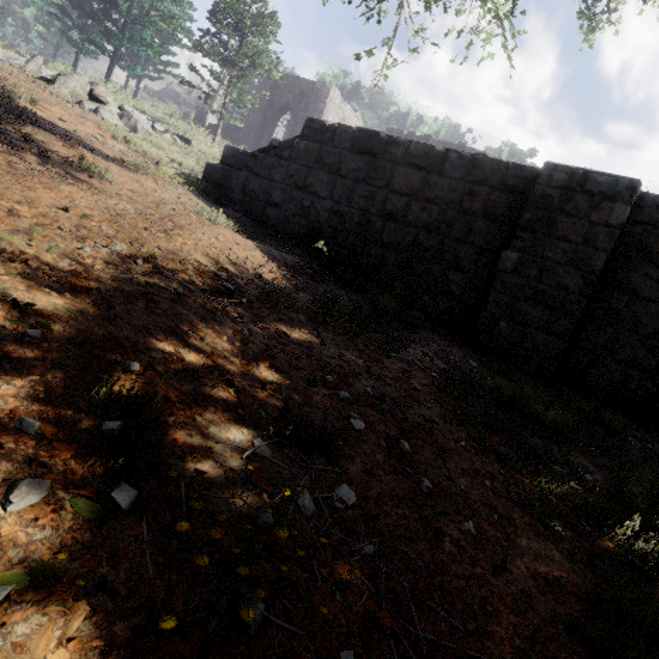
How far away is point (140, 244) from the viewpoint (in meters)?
4.18

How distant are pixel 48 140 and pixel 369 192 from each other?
16.0 feet

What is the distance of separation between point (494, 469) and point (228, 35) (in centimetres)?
2421

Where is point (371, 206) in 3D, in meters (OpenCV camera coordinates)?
(0.78, -2.25, 8.25)

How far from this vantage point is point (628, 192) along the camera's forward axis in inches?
233

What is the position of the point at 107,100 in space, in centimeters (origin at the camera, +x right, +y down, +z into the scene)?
(-609, -632, 1298)

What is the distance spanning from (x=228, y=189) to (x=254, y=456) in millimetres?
8661

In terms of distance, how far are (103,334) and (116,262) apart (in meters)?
1.20

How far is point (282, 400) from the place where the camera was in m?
2.99

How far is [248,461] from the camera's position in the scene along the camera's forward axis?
2251mm

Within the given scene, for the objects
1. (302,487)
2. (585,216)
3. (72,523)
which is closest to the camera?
(72,523)

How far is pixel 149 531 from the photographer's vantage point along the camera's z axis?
5.28 ft

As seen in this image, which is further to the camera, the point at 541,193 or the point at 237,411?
the point at 541,193

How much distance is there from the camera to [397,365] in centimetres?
471

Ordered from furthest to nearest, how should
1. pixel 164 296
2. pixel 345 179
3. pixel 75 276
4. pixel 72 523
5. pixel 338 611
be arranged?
pixel 345 179 → pixel 164 296 → pixel 75 276 → pixel 338 611 → pixel 72 523

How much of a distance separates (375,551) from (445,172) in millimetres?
6853

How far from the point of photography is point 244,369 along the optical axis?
3.10 m

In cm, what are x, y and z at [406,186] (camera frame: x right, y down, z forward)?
(137, -251, 791)

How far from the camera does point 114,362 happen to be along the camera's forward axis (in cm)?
238

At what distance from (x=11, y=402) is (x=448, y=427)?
2.96m

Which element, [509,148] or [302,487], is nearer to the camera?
[302,487]

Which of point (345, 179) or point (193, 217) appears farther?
point (345, 179)

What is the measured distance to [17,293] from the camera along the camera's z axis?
2.52m
